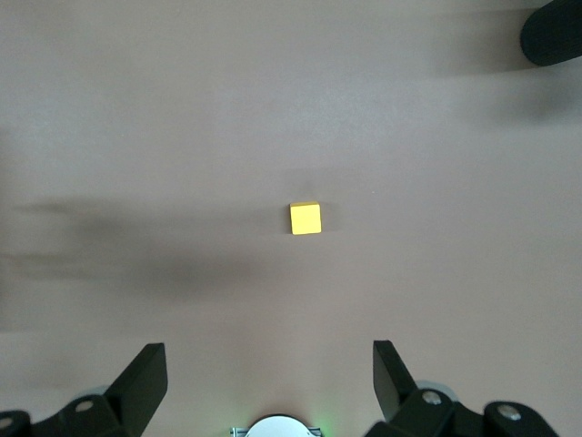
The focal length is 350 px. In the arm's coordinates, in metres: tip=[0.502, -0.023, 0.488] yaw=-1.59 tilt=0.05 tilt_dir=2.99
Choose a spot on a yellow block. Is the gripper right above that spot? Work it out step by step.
Yellow block: pixel (306, 214)
Spot straight below the gripper: (286, 208)
Gap right in the picture ~ 0.034 m
Gap up in the picture ~ -0.005 m
Picture right, in the arm's axes = (cos(yaw), sin(yaw)) = (cos(-1.59), sin(-1.59)) = (-0.019, -1.000)
Picture up, in the arm's axes = (-sin(yaw), cos(yaw)) = (1.000, -0.019)
Move = gap right * picture right + gap up * picture up = 0.034 * (-0.019, -1.000) + (-0.005) * (1.000, -0.019) = (-0.006, -0.034) m
New position = tip + move = (0.502, -0.023) + (-0.006, -0.034) = (0.496, -0.057) m
Length of the move = sqrt((-0.006)**2 + (-0.034)**2) = 0.035 m
Lined up (within 0.02 m)? 0.035 >= 0.02, so no
